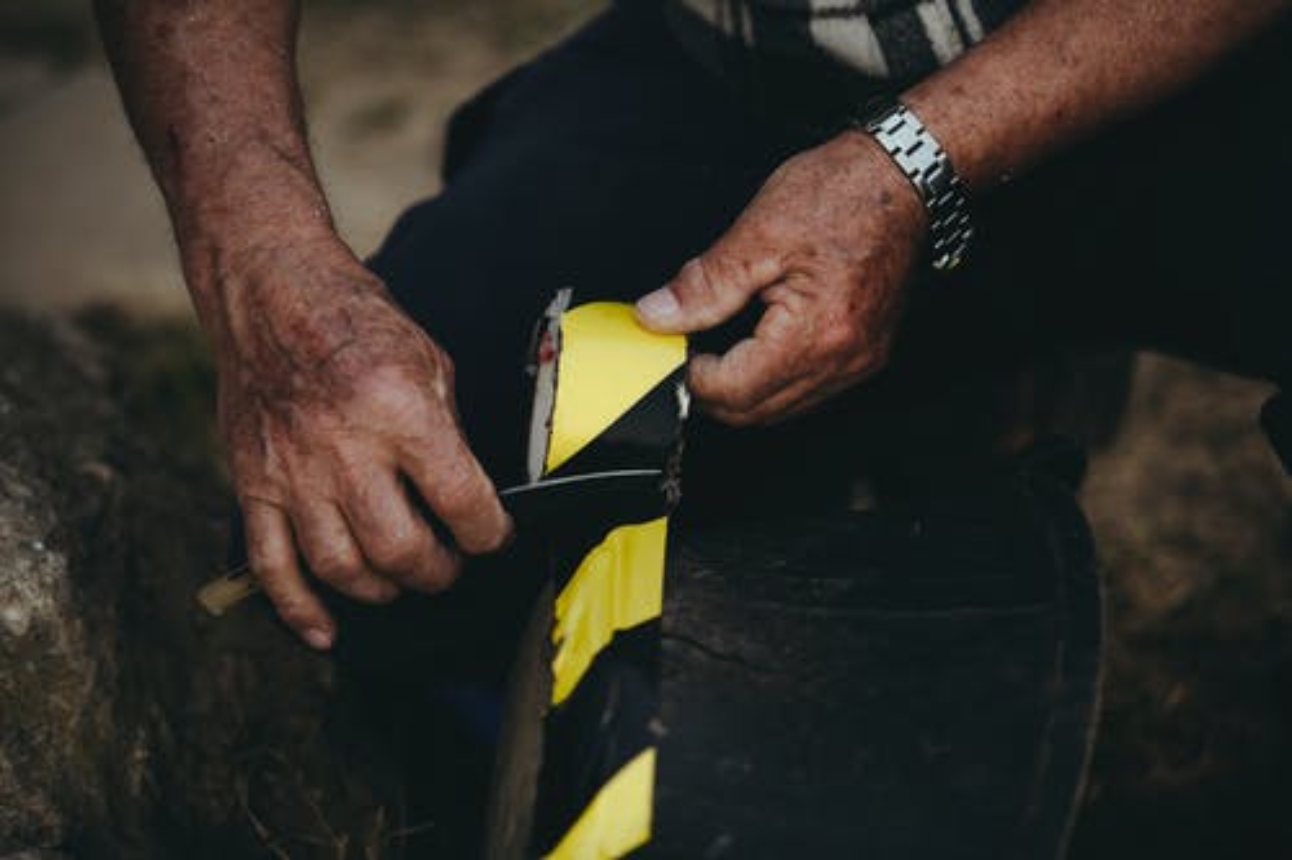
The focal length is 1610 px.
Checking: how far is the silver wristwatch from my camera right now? The silver wristwatch sits 56.3 centimeters from the camera.
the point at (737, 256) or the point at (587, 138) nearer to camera Between the point at (737, 256) and the point at (587, 138), the one closer to the camera is the point at (737, 256).
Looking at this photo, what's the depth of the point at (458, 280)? The point at (458, 280) lies at roughly 65.2 centimeters from the camera.
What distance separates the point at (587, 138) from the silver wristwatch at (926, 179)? Taking depth into account, the point at (587, 138) and the silver wristwatch at (926, 179) are 18.4 centimeters apart.
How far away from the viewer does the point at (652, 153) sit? In camera coordinates, the point at (652, 153) has a depth of 68.1 centimeters.
